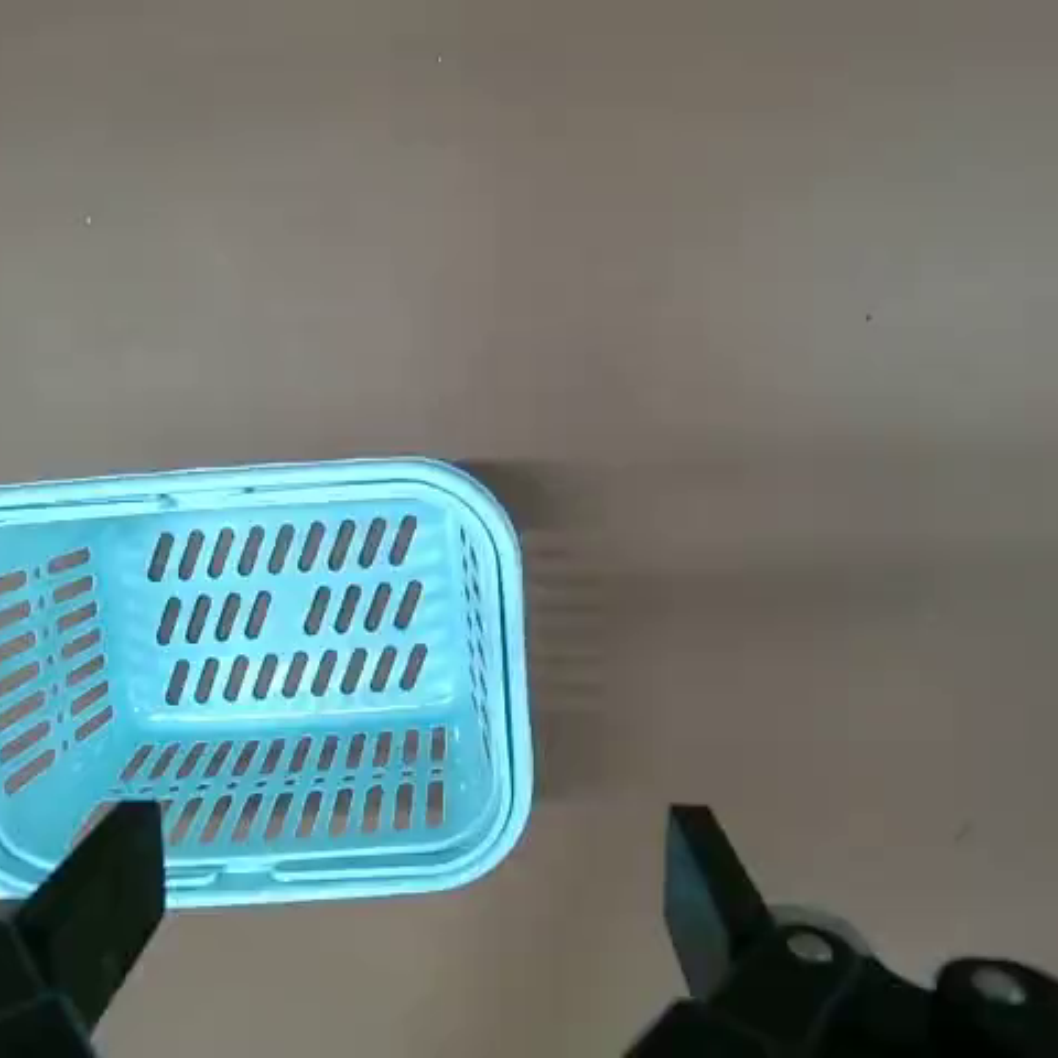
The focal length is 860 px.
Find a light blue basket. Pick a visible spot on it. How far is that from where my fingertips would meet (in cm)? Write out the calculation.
Where the fingertips would meet: at (419, 818), depth ≈ 15.6 cm
Light blue basket: at (276, 651), depth ≈ 62.7 cm
Ahead = object depth − fingertip depth = 62.7 − 15.6 = 47.1 cm
Right of the fingertips ≈ -12.9 cm
Down from the fingertips ≈ 3.0 cm
Straight-line distance = √(ahead² + right² + down²) = √(47.1² + (-12.9)² + 3.0²) = 48.9 cm
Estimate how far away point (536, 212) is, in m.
0.577
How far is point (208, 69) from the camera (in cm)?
56.3
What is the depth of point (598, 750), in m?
0.642
